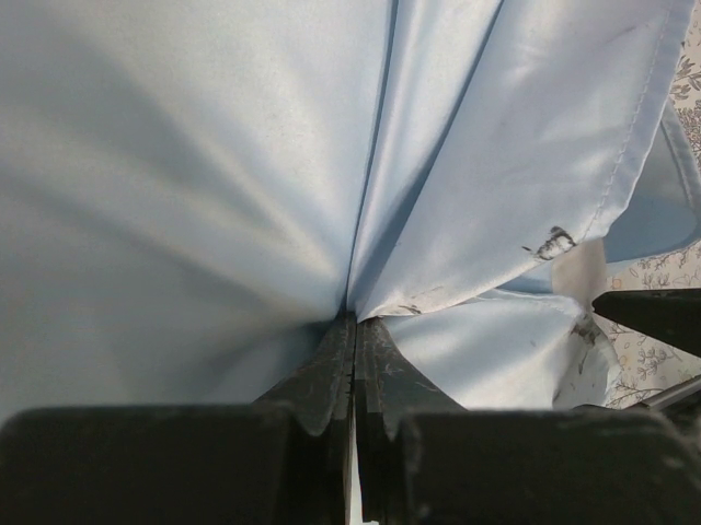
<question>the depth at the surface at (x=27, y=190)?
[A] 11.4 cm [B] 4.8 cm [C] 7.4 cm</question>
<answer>[A] 11.4 cm</answer>
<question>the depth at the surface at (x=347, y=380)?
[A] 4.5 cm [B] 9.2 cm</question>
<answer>[B] 9.2 cm</answer>
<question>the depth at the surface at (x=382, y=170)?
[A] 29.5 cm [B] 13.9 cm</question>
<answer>[B] 13.9 cm</answer>
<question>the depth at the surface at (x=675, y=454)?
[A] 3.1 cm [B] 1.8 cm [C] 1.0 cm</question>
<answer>[A] 3.1 cm</answer>
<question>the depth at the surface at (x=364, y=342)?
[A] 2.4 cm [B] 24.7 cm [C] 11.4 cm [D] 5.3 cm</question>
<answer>[C] 11.4 cm</answer>
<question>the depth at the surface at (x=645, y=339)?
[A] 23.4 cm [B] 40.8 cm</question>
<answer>[B] 40.8 cm</answer>
